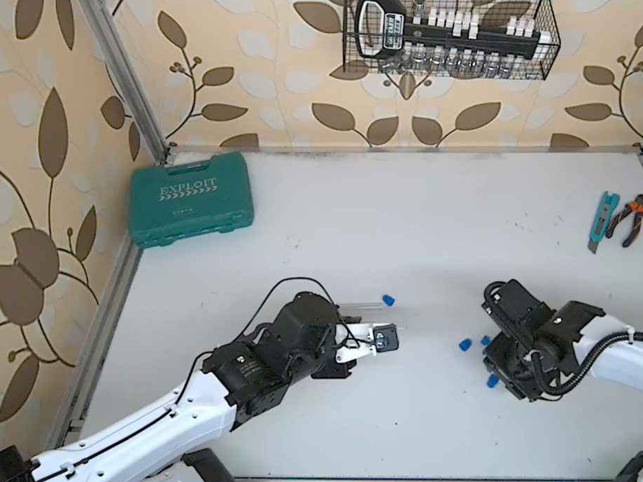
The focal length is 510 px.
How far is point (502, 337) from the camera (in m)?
0.800
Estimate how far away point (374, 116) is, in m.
1.192
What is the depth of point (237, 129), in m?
1.226
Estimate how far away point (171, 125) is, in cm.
121.7
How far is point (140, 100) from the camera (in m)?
1.135
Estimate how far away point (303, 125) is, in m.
1.216
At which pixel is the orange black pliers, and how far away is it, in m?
(637, 209), 1.105 m
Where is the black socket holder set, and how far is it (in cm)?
(383, 29), 86.3 cm
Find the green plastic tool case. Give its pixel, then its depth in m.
(175, 201), 1.074 m
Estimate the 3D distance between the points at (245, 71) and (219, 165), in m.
0.220
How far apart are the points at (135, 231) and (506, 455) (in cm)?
79.3
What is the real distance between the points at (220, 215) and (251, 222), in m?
0.070
